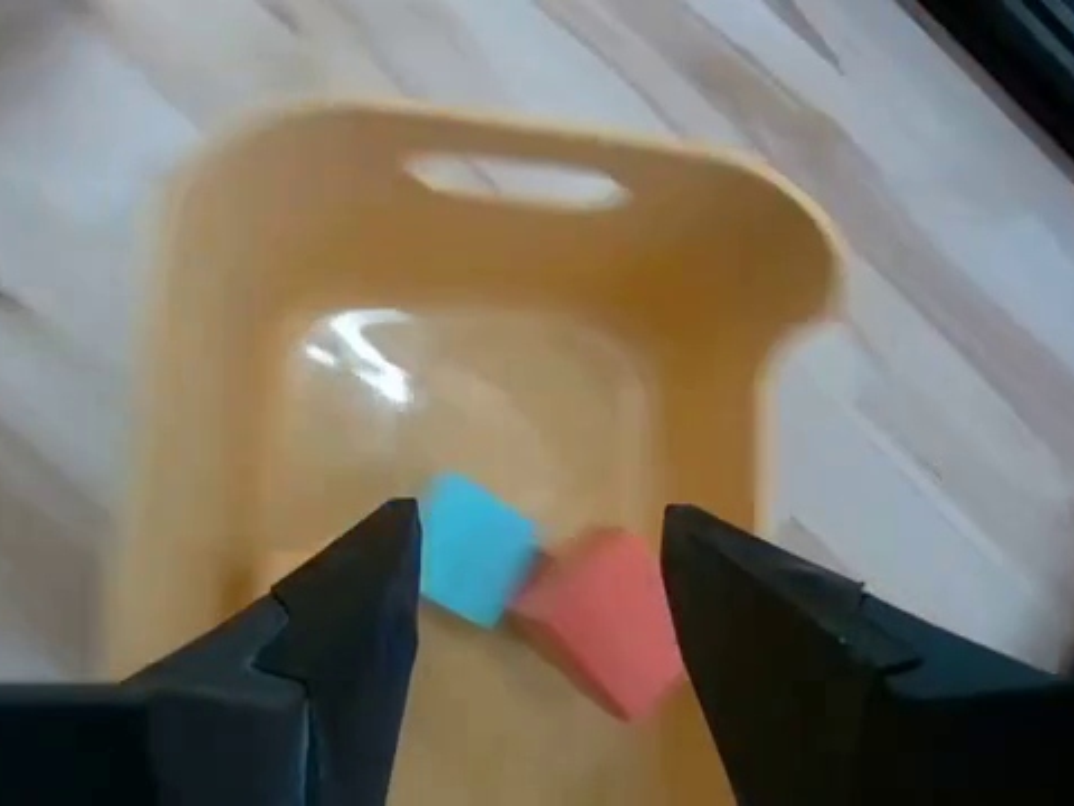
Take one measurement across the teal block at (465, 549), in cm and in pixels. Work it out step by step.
Real span ≈ 3.1 cm
Edges: (433, 604), (498, 497)
Apparent span = √((498 - 433)² + (604 - 497)²) = 125 px
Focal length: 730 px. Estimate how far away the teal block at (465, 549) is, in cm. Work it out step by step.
Distance from the camera = focal length × real span / apparent span = 730 × 3.1 / 125 = 18.1 cm
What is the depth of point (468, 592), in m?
0.177
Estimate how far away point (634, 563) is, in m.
0.160
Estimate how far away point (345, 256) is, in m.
0.191
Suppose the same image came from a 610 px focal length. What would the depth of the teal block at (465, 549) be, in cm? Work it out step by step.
Distance from the camera = focal length × real span / apparent span = 610 × 3.1 / 125 = 15.1 cm
